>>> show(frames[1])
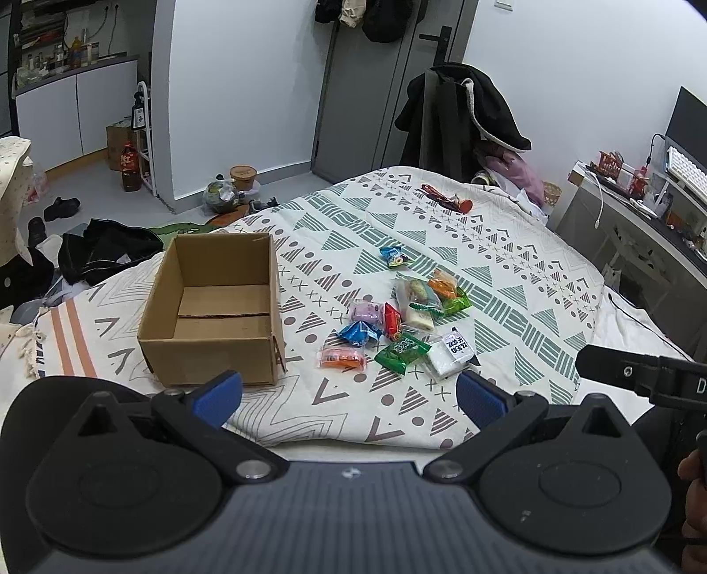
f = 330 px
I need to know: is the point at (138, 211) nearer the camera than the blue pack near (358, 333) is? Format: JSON {"answer": false}
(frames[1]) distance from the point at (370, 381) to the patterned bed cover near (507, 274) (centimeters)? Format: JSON {"answer_cm": 41.2}
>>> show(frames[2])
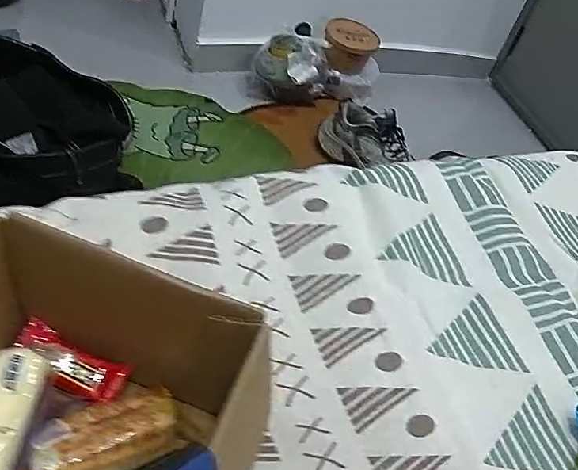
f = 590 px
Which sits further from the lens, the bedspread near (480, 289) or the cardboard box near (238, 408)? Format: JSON {"answer": "bedspread"}
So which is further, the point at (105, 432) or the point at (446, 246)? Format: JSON {"answer": "point at (446, 246)"}
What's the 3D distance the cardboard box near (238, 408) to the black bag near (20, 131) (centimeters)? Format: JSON {"answer_cm": 73.6}
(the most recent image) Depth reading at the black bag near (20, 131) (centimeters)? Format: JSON {"answer_cm": 81.1}
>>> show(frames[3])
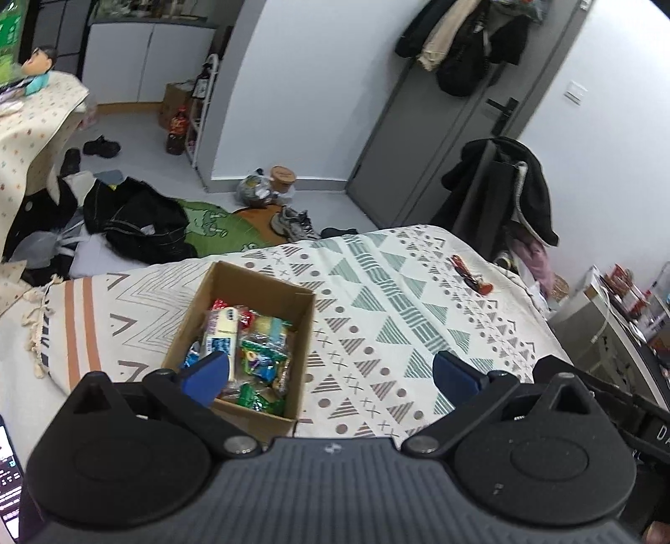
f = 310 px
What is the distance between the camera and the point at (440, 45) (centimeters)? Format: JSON {"answer_cm": 108.9}
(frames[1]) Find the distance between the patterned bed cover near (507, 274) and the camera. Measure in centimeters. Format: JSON {"answer_cm": 63.3}
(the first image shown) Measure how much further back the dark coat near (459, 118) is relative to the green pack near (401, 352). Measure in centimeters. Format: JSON {"answer_cm": 48.3}
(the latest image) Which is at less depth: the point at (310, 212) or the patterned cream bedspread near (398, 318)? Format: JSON {"answer": "patterned cream bedspread near (398, 318)"}
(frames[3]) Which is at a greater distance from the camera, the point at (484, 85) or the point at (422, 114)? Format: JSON {"answer": "point at (422, 114)"}
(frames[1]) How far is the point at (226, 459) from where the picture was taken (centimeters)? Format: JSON {"answer_cm": 6.1}
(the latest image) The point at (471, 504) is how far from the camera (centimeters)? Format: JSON {"answer_cm": 4.1}
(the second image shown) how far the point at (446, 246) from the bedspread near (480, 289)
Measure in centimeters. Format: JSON {"answer_cm": 4.5}
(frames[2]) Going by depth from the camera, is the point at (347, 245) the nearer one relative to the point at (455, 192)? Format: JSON {"answer": true}
